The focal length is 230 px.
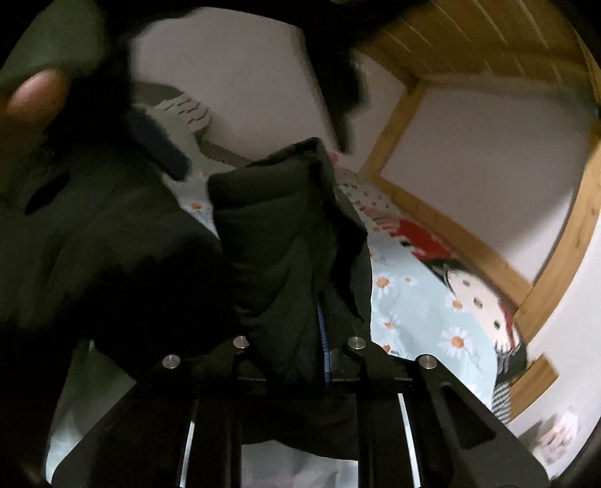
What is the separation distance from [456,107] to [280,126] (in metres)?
0.865

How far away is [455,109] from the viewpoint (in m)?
0.741

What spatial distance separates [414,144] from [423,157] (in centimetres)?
10.8

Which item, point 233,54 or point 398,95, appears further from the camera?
point 398,95

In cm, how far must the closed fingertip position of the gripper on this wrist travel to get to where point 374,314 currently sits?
28.8

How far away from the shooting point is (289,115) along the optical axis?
1028 mm

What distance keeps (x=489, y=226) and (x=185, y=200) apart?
83.1 cm

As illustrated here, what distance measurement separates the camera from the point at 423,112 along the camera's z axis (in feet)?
3.025

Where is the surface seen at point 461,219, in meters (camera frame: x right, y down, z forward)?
(0.544, -0.085, 0.658)

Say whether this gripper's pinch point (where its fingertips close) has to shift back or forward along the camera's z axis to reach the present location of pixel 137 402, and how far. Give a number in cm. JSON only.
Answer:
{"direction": "back", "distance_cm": 8.6}

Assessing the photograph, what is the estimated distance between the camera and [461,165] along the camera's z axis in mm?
699

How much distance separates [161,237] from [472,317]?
1.480ft

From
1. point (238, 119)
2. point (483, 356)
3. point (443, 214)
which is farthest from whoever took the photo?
point (238, 119)

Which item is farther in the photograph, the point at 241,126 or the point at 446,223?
the point at 241,126

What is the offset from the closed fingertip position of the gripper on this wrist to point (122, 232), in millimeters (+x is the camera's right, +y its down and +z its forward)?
(-175, -48, 44)

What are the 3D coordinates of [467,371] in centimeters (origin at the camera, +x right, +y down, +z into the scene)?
(21.9, 17.0, 21.4)

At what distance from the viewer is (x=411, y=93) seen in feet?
3.238

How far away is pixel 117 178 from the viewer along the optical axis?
9.21 inches

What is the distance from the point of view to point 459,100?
71.6cm

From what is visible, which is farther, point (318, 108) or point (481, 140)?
point (318, 108)

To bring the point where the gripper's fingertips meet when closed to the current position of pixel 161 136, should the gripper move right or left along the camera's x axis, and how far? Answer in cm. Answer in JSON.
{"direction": "left", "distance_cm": 8.4}

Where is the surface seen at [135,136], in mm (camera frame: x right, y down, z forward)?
(-92, -59, 91)

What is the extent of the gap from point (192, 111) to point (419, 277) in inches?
37.49

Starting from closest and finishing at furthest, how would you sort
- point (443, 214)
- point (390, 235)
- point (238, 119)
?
point (390, 235) < point (443, 214) < point (238, 119)

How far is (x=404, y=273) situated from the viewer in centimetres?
43.0

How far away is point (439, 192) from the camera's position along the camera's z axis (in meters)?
0.780

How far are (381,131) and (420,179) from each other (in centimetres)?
45.6
